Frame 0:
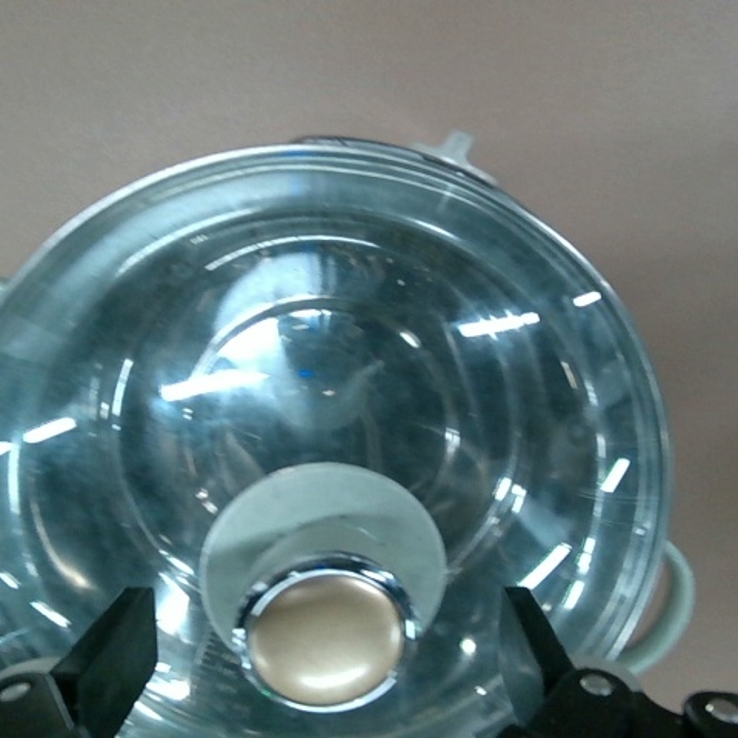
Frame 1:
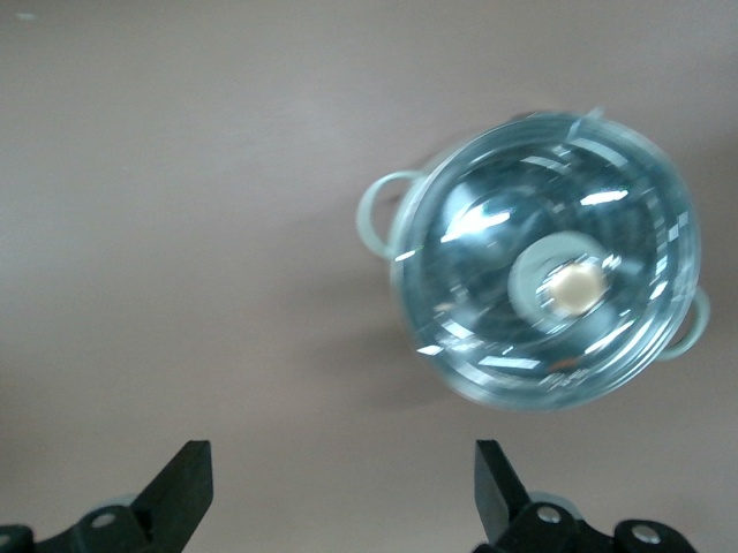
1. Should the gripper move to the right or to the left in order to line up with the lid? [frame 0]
left
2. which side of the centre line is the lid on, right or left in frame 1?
right
